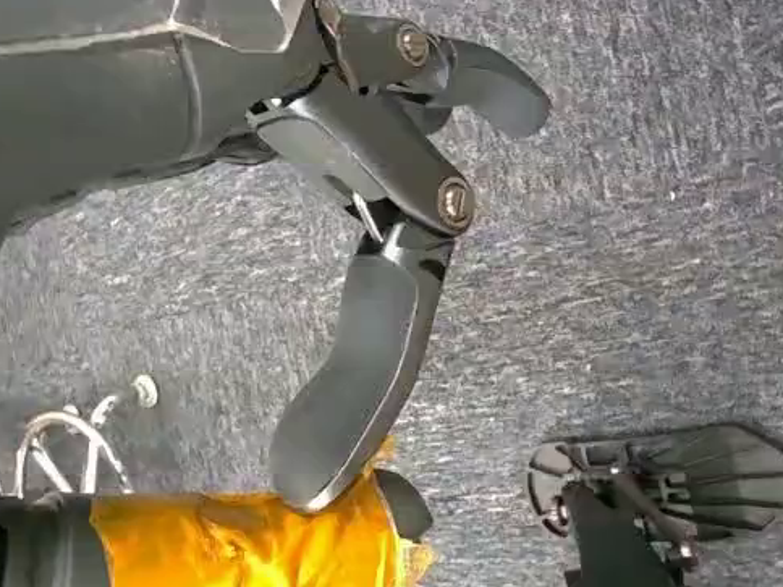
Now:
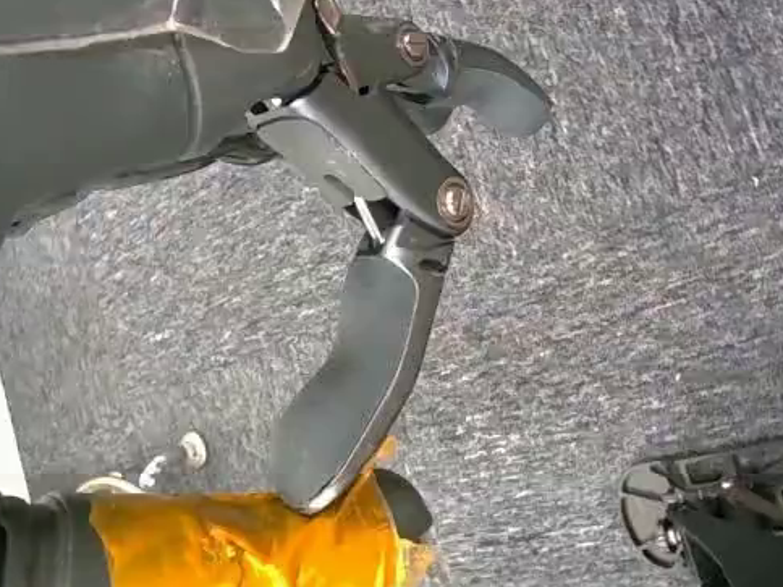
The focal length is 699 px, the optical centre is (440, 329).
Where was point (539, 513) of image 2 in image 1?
[457, 478]
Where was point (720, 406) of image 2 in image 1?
[623, 397]
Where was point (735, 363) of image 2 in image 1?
[639, 360]
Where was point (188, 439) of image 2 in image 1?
[141, 380]
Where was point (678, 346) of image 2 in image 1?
[591, 340]
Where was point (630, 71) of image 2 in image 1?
[570, 78]
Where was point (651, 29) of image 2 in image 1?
[593, 39]
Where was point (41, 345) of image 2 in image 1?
[1, 276]
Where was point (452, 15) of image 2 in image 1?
out of view
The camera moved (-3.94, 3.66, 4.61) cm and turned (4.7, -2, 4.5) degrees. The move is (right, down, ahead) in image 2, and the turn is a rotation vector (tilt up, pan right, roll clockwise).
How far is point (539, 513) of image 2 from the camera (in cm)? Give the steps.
Same point in image 1: (457, 478)
Lens distortion: small
With the camera's turn undone = (457, 478) rotated by (-4.7, 2, -4.5) degrees = (496, 537)
Disparity in x = 496 - 539 = -43 px
Pixels from centre = 496 - 440 = 56 px
Depth = (focal length · move right - pixels from centre · move ahead) / disparity = (699 · (-3.94) - 56 · 4.61) / (-43) = (-2754.06 - 258.16) / (-43) = -3012.22 / (-43) = 70.1 cm
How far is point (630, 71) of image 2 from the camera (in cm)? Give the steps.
Same point in image 1: (570, 78)
Lens distortion: small
With the camera's turn undone = (570, 78) rotated by (-4.7, 2, -4.5) degrees = (574, 129)
Disparity in y = 129 - 71 = 58 px
Pixels from centre = 129 - 329 = -200 px
Depth = (focal length · move down - pixels from centre · move ahead) / disparity = (699 · 3.66 - (-200) · 4.61) / 58 = (2558.34 - (-922)) / 58 = 3480.34 / 58 = 60.0 cm
